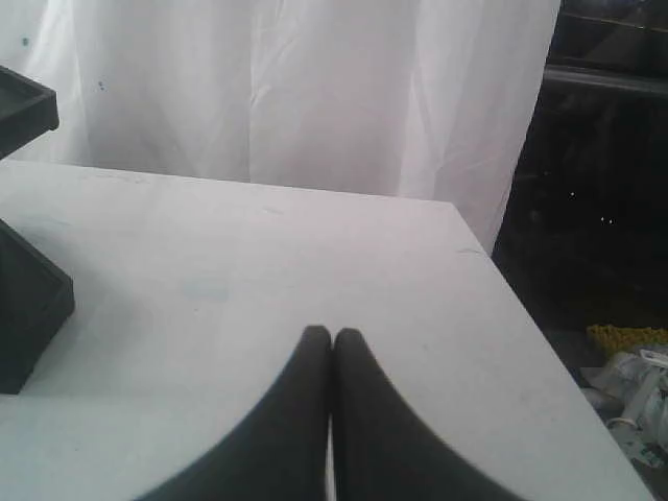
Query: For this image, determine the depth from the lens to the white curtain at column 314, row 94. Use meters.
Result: 0.722m
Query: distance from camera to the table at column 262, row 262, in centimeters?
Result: 54.2cm
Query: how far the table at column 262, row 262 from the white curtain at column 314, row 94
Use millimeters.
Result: 291mm
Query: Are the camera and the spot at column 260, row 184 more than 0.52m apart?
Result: yes
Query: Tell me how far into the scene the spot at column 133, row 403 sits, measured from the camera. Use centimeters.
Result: 35.3cm
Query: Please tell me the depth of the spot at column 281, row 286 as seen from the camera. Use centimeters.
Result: 50.3cm
